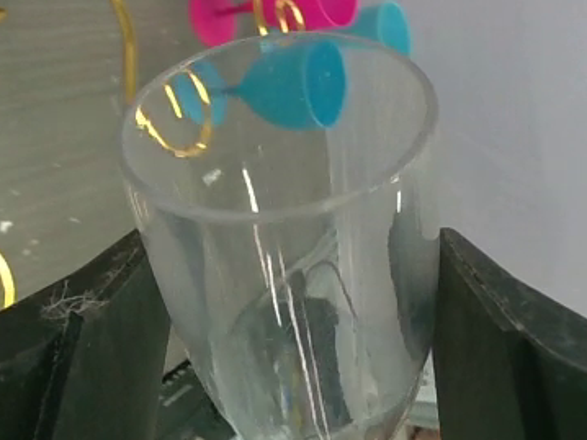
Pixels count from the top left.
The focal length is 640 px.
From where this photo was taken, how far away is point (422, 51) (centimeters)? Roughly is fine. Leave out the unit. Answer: 86
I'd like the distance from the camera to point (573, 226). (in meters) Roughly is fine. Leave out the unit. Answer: 0.82
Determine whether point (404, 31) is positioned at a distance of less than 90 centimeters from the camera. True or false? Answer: True.
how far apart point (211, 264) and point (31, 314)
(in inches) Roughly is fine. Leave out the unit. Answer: 1
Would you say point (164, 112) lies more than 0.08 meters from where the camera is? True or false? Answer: True.
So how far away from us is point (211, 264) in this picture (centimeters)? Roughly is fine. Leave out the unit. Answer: 10
